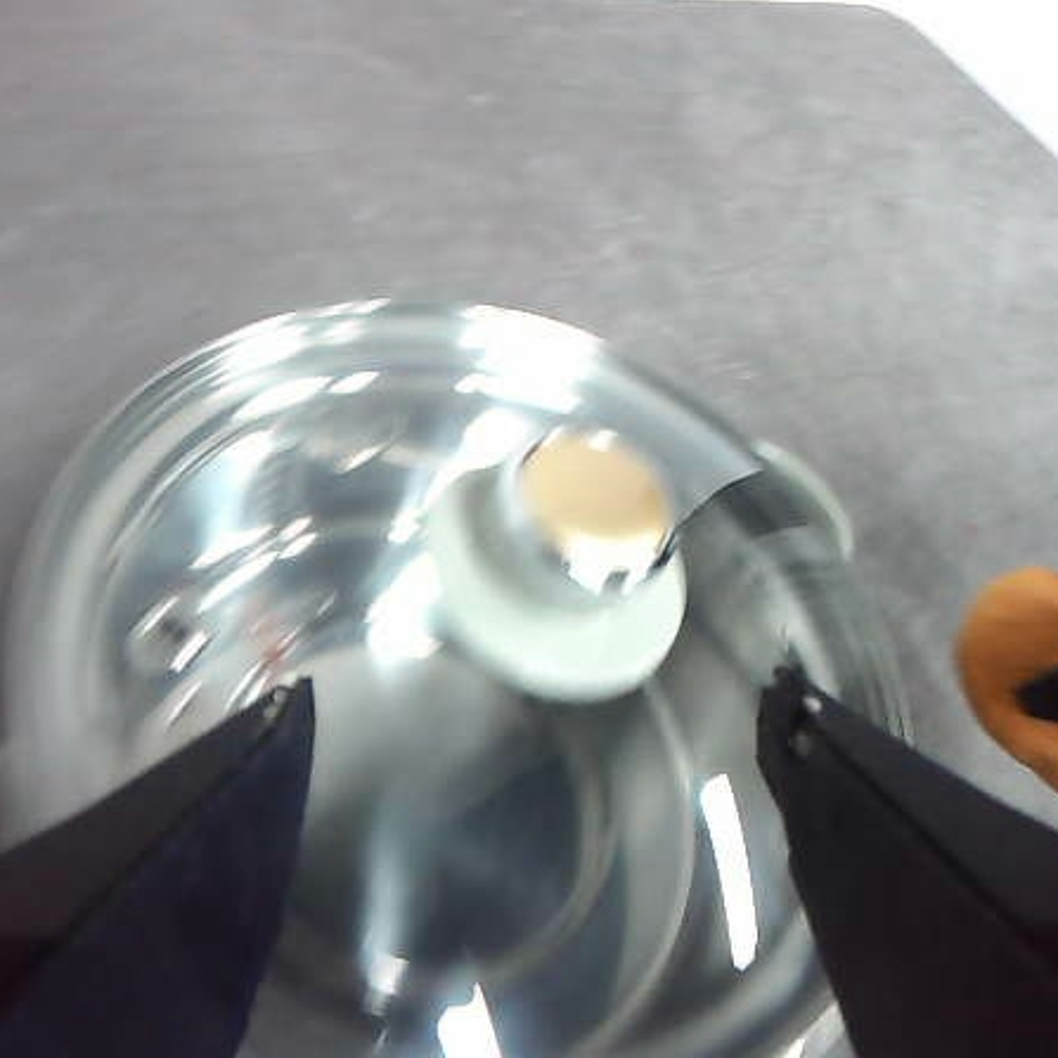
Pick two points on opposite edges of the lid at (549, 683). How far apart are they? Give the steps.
True size: about 24.1 cm
Endpoints: (11, 665), (893, 695)
Apparent size = sqrt((893 - 11)^2 + (695 - 665)^2) = 883 px
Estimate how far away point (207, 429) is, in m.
0.308
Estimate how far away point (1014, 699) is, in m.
0.331
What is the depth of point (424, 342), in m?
0.358
